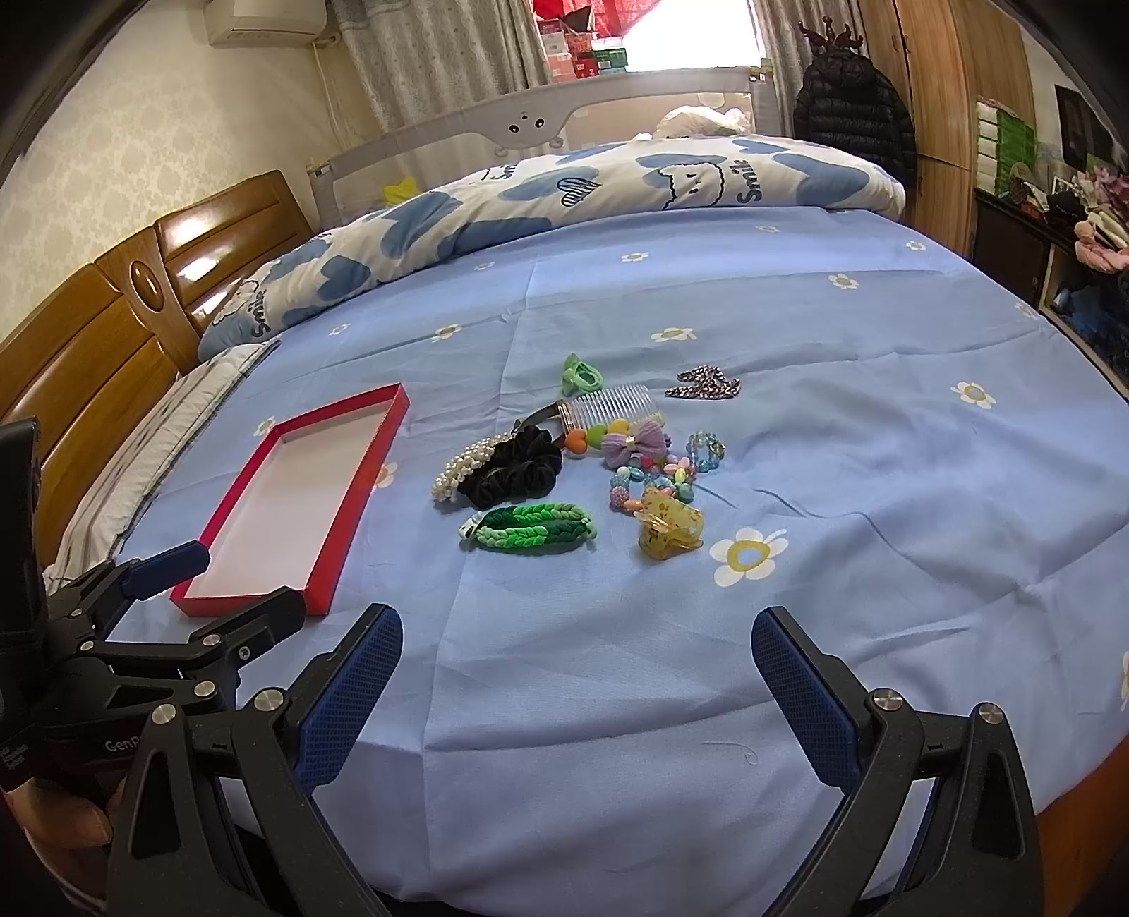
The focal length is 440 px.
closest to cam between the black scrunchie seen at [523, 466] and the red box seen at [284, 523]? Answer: The closer one is the black scrunchie.
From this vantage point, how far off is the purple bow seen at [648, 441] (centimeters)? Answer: It's 30.1 centimeters away.
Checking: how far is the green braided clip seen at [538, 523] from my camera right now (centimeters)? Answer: Looks like 28.5 centimeters.
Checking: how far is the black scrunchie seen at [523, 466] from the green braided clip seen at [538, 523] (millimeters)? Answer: roughly 50 millimeters
